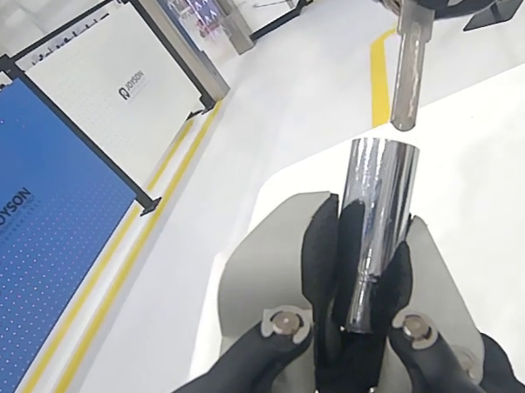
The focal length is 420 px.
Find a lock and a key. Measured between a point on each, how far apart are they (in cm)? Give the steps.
Lock: at (378, 223), depth: about 10.8 cm
Key: at (410, 76), depth: about 12.5 cm
Difference across the image: about 4.6 cm
Depth difference = 12.5 - 10.8 = 1.7 cm
Straight-line distance = sqrt(difference across the image^2 + depth difference^2) = sqrt(4.6^2 + 1.7^2) = 4.9 cm
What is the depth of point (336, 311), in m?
0.11
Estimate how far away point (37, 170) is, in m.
2.22
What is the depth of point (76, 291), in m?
2.24
